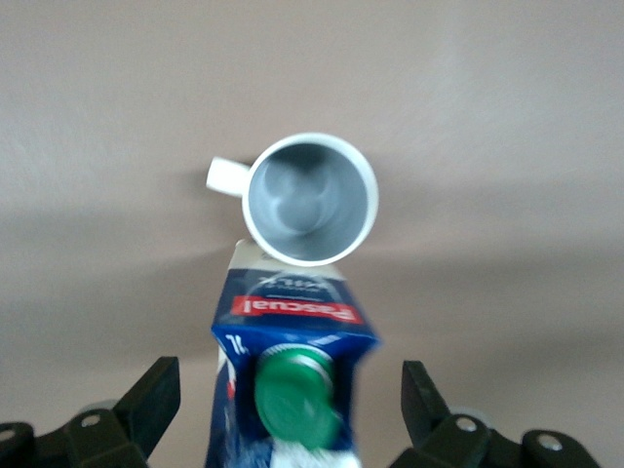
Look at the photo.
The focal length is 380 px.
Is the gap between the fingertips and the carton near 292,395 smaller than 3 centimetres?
Yes.

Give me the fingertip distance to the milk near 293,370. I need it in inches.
0.5

